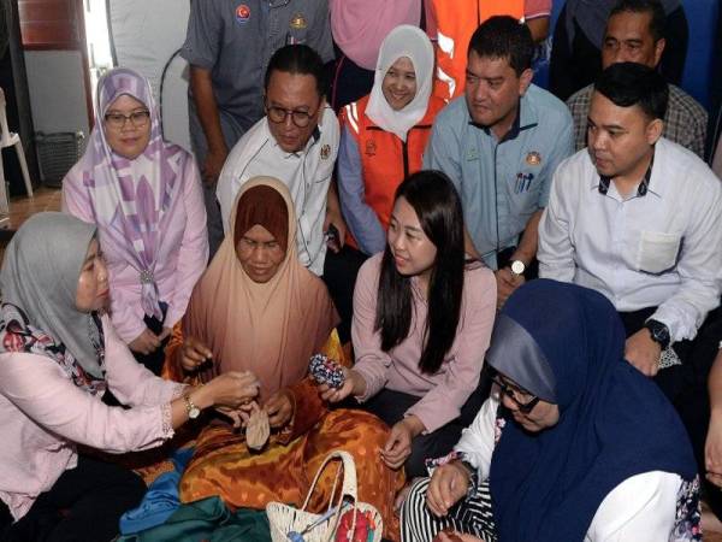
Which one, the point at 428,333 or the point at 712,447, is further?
the point at 428,333

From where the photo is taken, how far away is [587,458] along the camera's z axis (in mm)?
1776

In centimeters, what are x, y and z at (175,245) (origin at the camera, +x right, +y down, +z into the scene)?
(-73, -10, 321)

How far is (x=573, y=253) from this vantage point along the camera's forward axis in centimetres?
287

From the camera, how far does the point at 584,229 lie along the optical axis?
9.05 ft

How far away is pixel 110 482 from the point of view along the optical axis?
2.39 m

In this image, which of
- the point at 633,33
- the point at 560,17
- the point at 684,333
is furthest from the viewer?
the point at 560,17

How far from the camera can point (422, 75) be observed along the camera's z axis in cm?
336

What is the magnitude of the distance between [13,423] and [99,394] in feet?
1.01

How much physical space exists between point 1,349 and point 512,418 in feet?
4.31

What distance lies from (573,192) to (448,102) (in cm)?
88

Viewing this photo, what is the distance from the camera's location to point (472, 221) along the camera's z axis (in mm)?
3328

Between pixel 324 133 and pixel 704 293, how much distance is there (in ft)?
5.14

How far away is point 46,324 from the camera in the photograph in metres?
2.21

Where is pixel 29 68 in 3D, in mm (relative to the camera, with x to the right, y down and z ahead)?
(-2691, -1646, 6633)

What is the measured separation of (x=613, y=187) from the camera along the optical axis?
106 inches

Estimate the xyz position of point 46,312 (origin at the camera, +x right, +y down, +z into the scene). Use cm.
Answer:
(-85, 11, 220)

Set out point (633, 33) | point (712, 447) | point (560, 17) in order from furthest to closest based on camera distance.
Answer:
point (560, 17), point (633, 33), point (712, 447)

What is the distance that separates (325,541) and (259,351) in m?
0.83

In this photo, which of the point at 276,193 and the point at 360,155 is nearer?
the point at 276,193

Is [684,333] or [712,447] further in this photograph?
[684,333]

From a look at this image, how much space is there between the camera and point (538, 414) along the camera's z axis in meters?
1.81

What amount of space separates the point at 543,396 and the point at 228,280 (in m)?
1.34
